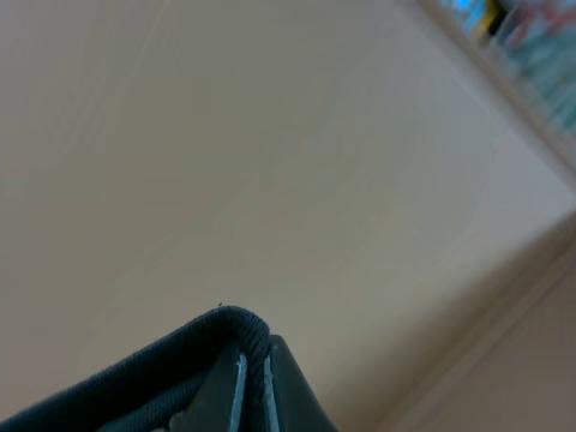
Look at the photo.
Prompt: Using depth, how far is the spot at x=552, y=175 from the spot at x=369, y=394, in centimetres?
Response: 53 cm.

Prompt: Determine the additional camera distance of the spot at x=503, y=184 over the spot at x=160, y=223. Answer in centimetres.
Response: 26 cm.

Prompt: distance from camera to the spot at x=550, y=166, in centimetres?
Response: 71 cm.

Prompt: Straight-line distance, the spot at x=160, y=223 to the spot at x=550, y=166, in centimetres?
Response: 67 cm.

